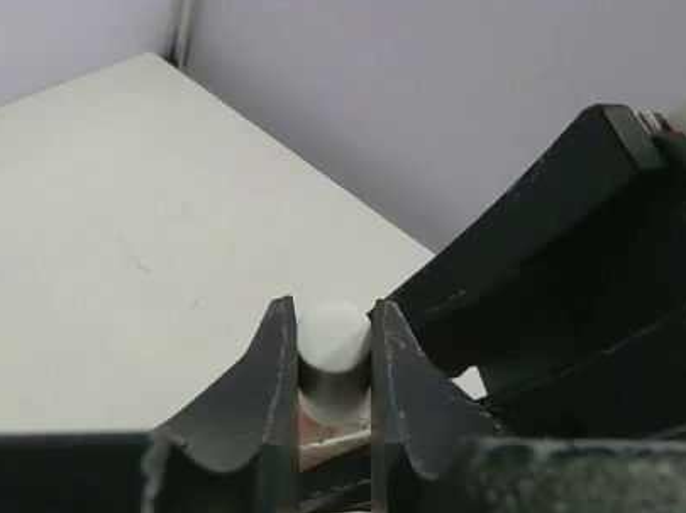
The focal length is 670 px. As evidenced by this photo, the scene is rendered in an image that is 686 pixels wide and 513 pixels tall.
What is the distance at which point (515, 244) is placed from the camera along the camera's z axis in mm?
159

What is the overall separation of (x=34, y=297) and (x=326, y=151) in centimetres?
44.2

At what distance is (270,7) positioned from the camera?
0.86 metres

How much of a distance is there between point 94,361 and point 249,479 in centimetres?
59.5

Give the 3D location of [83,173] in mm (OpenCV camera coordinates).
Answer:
(-293, -94, 749)

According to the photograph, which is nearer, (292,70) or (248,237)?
(248,237)

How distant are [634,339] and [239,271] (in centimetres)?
61.8

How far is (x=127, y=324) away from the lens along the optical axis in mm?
642

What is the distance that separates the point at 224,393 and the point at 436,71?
29.10 inches

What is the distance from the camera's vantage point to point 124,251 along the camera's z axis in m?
0.70

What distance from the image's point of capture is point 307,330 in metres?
0.13

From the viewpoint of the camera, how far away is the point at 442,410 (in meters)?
0.09

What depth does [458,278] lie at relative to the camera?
168 millimetres

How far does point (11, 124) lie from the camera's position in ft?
2.50

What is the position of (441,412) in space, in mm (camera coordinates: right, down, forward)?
(13, 20, 86)

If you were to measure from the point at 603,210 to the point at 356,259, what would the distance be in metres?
0.65

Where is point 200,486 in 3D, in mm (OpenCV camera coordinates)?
(-9, 15, 45)

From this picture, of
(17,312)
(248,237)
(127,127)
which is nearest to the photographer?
(17,312)

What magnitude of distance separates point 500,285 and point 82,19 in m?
0.79

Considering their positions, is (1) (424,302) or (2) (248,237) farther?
(2) (248,237)

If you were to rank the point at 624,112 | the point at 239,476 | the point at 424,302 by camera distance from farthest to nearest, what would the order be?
the point at 424,302 > the point at 624,112 > the point at 239,476

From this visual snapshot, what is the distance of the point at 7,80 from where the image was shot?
76.2cm

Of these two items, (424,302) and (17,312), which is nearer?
(424,302)
